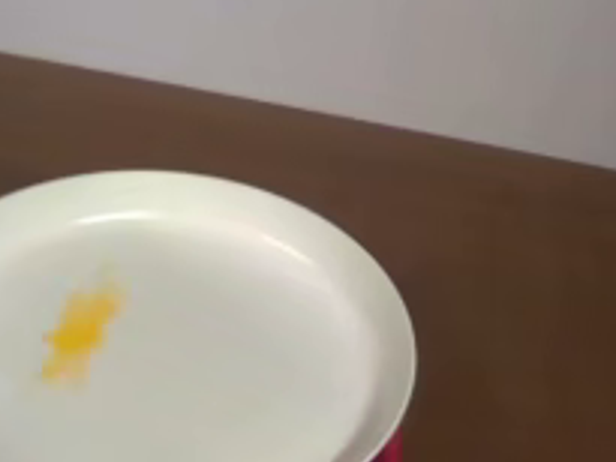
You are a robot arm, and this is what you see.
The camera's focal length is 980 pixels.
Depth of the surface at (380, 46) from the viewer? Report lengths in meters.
0.602
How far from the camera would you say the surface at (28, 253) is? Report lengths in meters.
0.391
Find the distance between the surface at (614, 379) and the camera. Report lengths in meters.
0.420
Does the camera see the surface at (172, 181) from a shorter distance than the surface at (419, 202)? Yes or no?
yes
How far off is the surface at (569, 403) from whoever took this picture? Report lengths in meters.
0.400
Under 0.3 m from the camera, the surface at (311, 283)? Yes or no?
no
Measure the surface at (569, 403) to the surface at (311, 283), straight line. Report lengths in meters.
0.118
